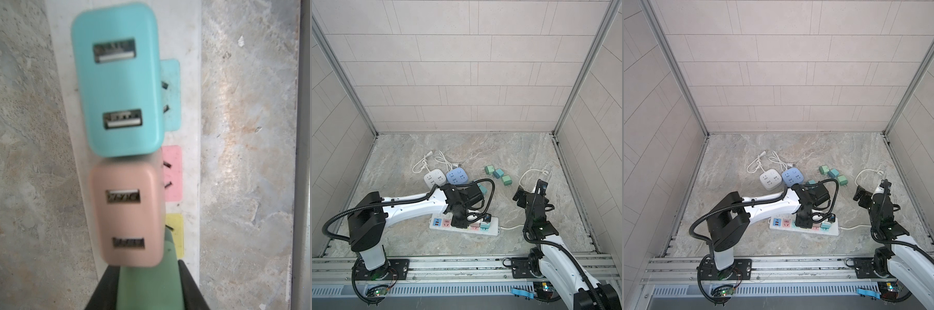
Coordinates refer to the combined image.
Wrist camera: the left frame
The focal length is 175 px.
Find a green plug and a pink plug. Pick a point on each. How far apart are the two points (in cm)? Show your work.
Green plug: at (147, 286), depth ~ 6.6 cm
Pink plug: at (128, 213), depth ~ 6.3 cm
Difference in the image plane ~ 2.7 cm
Depth difference = 6.6 - 6.3 = 0.3 cm
Straight-line distance = sqrt(difference in the image plane**2 + depth difference**2) = sqrt(2.7**2 + 0.3**2) = 2.7 cm
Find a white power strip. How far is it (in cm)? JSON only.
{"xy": [190, 37], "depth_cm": 8.7}
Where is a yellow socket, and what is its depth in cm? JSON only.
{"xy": [178, 235], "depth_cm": 11.9}
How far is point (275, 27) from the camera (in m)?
0.109
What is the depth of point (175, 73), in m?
0.092
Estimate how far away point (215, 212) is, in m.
0.146
